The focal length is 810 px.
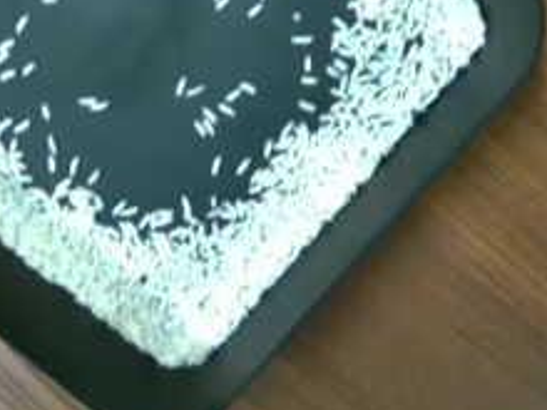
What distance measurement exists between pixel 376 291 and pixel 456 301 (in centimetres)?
2.8

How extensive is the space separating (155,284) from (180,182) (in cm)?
3.7

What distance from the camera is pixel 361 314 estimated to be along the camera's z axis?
28.6 cm

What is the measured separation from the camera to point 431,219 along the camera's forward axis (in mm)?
278

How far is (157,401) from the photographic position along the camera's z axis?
0.898ft

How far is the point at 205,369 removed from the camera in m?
0.28

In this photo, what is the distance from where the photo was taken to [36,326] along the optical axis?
0.893 feet

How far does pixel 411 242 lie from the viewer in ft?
0.92

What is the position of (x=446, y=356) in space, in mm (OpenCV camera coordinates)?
(61, 54, 287)

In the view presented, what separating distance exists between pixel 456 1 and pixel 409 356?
12.4 centimetres

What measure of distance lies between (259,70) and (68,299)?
0.10m

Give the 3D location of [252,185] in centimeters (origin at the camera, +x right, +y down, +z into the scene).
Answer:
(-0.7, -0.7, 27.5)

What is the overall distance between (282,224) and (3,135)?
0.10 meters

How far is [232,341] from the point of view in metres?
0.28

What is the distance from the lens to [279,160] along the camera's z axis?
10.73 inches

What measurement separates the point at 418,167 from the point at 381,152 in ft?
0.04

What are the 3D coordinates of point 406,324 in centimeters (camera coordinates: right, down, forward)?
(4.7, 4.2, 28.5)

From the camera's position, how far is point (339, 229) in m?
0.27
